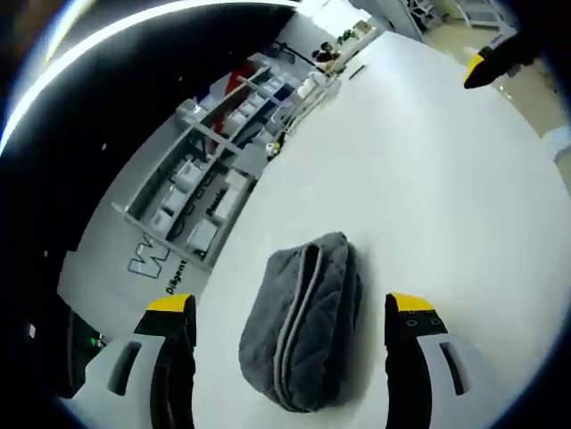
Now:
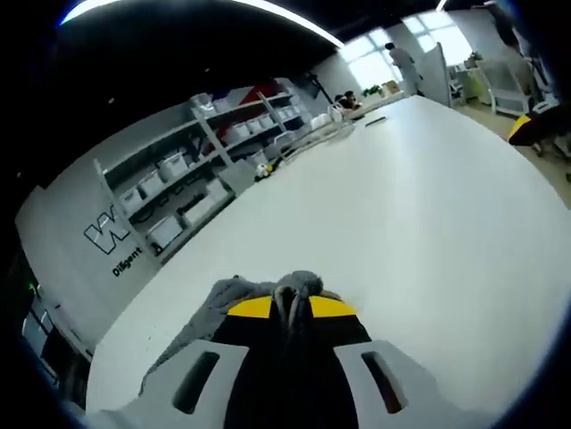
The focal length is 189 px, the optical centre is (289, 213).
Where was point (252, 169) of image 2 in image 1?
[262, 150]
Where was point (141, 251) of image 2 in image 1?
[186, 262]
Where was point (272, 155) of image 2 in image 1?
[275, 129]
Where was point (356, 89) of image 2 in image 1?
[330, 39]
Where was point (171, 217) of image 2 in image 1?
[203, 220]
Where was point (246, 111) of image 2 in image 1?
[234, 98]
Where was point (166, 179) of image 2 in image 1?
[185, 189]
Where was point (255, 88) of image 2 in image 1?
[233, 74]
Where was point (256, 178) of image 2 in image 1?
[268, 158]
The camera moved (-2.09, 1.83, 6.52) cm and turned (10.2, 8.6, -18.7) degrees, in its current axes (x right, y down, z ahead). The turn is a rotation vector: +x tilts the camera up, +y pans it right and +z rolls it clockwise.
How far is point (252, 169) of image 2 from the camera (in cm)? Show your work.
In image 1: (262, 150)
Lens distortion: small
Without the rotation = (262, 150) rotated by (-10.2, -8.6, 18.7) degrees = (251, 174)
Disparity in y = 174 - 169 = 5 px, too small to triangulate
Estimated depth ≈ 235.0 cm
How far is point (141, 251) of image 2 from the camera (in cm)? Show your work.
In image 1: (186, 262)
Lens distortion: too large to triangulate
Estimated depth ≈ 187.1 cm
